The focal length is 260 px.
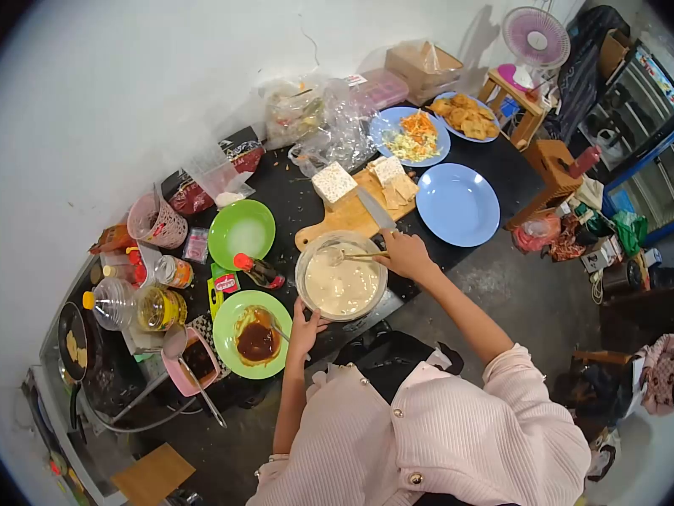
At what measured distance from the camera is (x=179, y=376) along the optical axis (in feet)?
1.53

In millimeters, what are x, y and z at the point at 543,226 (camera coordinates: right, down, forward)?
(1294, -176, 1242)

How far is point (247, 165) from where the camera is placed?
2.027 feet

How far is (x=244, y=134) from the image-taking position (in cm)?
61.8

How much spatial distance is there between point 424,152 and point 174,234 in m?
0.70

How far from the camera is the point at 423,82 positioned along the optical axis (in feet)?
2.03

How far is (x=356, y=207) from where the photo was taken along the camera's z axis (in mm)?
606

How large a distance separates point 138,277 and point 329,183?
534mm

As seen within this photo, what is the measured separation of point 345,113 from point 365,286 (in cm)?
42.3

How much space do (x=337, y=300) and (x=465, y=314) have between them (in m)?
0.29

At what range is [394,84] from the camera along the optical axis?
70.4 cm

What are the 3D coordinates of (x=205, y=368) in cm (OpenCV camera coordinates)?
(-31.7, 27.3, 51.5)

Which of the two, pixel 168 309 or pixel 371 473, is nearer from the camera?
pixel 371 473

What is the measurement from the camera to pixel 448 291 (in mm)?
379

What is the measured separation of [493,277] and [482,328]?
1190 millimetres

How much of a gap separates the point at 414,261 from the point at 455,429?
295 millimetres

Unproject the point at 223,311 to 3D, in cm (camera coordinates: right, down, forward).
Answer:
(-26.2, 13.2, 54.5)

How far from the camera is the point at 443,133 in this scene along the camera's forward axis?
63.8 cm

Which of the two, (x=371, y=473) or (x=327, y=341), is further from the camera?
(x=327, y=341)

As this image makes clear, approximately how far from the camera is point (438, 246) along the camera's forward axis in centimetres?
58.4
